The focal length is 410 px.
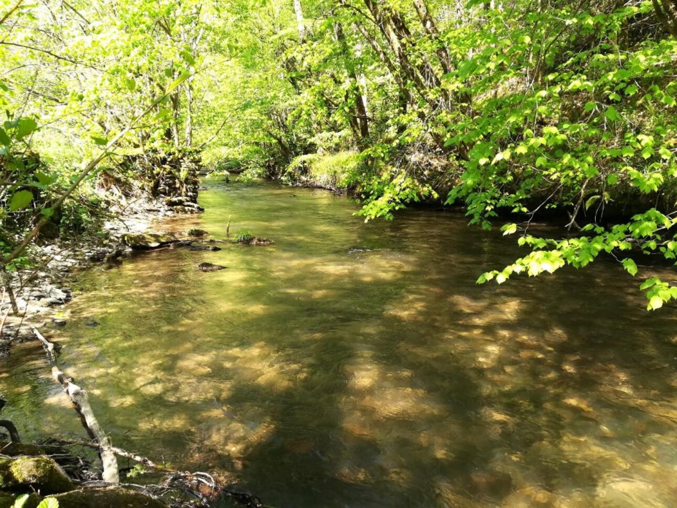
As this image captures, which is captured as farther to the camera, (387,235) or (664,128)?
(387,235)

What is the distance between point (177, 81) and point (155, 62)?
14780mm

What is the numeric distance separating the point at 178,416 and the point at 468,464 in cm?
346

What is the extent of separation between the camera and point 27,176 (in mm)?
1688

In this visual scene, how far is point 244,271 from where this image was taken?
10.9 metres

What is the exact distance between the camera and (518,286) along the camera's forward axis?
32.2ft

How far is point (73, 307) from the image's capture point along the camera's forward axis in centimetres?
838

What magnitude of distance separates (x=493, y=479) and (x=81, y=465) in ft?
12.8

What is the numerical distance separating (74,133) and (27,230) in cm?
528

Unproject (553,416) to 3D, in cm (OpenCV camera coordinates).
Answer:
(270, 204, 510)

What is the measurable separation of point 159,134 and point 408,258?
346 inches

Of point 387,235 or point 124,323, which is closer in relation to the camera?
point 124,323

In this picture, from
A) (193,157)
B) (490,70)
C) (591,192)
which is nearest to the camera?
(490,70)

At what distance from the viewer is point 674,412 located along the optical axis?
512 cm

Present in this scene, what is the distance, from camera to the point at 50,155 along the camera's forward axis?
1115 centimetres

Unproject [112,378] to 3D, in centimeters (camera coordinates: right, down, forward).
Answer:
(-324, 178, 581)

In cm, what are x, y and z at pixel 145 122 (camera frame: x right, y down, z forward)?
(-108, -74, 228)

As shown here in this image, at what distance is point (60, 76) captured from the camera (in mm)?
13672

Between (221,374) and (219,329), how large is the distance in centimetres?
154

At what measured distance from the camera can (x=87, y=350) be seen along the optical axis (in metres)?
6.63

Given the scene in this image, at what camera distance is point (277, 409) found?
5.26 meters

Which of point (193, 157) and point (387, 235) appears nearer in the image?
point (387, 235)

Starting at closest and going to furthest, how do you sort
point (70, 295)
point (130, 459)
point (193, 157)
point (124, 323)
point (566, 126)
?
1. point (130, 459)
2. point (566, 126)
3. point (124, 323)
4. point (70, 295)
5. point (193, 157)
